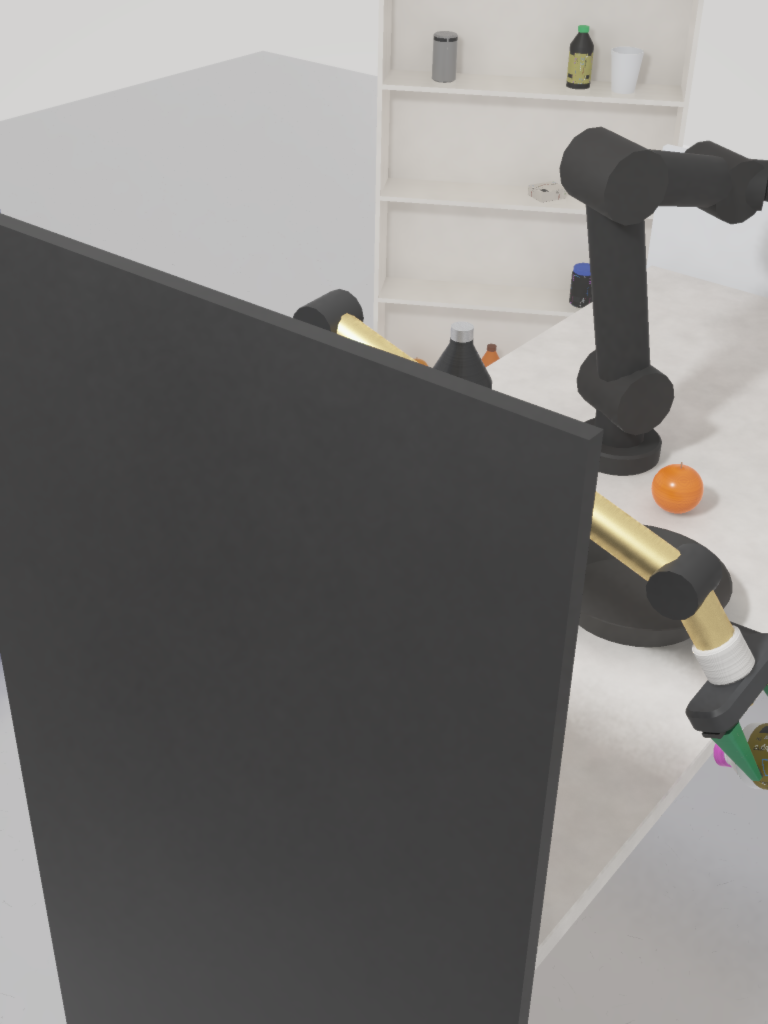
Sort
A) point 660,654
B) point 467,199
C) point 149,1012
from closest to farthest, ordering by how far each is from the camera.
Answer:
point 660,654 → point 149,1012 → point 467,199

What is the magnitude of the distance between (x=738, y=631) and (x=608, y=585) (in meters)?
0.45

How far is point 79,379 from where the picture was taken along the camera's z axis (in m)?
1.24

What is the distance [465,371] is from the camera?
1.69 meters

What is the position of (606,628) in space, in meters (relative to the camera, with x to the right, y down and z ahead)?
(0.276, 0.145, 1.614)

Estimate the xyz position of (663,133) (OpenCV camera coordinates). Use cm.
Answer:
(77.8, -105.3, 362.1)

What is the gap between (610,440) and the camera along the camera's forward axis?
198.3 centimetres

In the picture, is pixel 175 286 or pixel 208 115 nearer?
pixel 175 286

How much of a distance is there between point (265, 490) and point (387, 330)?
9.777 feet

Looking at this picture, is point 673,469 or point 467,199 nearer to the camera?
point 673,469

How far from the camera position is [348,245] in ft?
16.54

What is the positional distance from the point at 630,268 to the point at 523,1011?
3.335 feet

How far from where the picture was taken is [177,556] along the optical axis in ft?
4.14

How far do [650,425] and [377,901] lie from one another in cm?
93.1

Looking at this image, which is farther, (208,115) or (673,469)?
(208,115)

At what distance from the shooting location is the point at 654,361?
2318 millimetres

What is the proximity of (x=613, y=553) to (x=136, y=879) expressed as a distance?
751 mm

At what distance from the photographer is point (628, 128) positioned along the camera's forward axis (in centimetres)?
362.7

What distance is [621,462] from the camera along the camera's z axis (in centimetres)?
196.6

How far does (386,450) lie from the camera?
1.02 meters

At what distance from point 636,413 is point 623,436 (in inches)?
2.12

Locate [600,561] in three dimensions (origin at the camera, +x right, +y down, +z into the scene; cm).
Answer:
(29.7, 6.8, 178.4)

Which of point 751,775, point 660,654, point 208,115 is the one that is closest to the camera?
point 751,775
